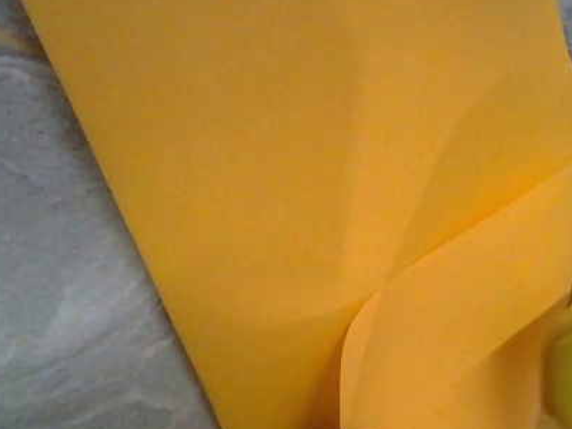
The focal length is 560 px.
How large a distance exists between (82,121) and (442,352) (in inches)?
2.76

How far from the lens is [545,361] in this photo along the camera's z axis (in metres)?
0.083

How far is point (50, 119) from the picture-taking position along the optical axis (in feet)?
0.235

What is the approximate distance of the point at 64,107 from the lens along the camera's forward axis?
2.85 inches

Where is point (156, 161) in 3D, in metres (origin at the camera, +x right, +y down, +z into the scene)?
(-0.017, -0.007, 0.076)

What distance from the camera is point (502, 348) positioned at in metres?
0.105

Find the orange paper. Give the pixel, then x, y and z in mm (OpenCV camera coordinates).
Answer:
(297, 128), at (2, -13, 86)

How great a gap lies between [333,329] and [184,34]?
0.160 feet

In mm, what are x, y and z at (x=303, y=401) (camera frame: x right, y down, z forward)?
(3, 30, 87)

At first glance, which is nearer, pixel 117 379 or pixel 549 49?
pixel 117 379

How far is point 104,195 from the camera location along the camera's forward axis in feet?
0.245

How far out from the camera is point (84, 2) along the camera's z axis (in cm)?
7.2

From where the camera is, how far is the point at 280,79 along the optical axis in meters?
0.084

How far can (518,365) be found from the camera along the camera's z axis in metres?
0.108

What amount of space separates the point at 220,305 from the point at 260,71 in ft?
0.112

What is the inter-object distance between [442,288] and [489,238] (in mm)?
15

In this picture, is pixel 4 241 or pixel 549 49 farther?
pixel 549 49
